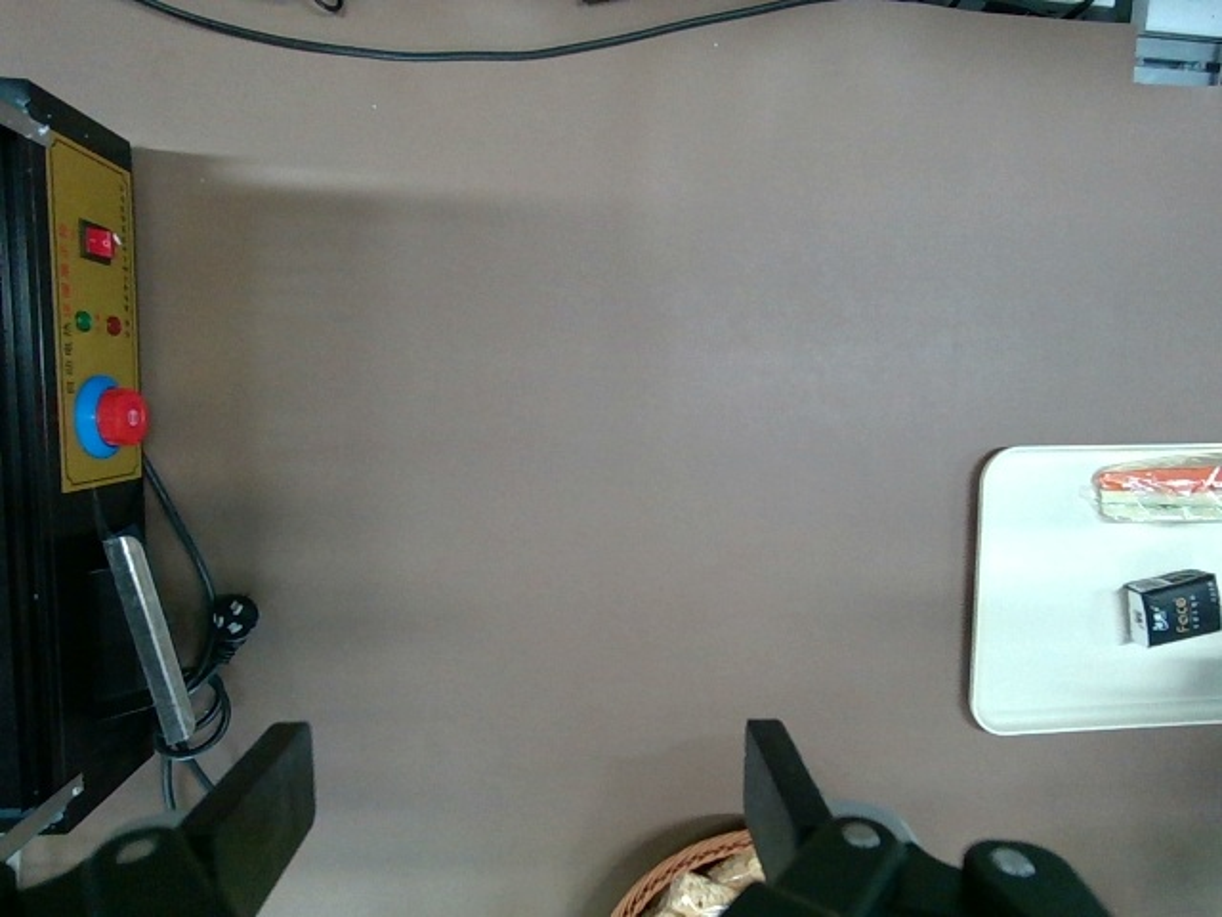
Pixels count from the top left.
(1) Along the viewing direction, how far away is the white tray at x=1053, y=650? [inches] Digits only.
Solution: 26.0
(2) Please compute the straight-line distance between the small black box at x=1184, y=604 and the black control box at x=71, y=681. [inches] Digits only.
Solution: 33.6
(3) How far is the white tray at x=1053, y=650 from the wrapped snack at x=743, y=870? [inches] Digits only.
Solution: 13.2
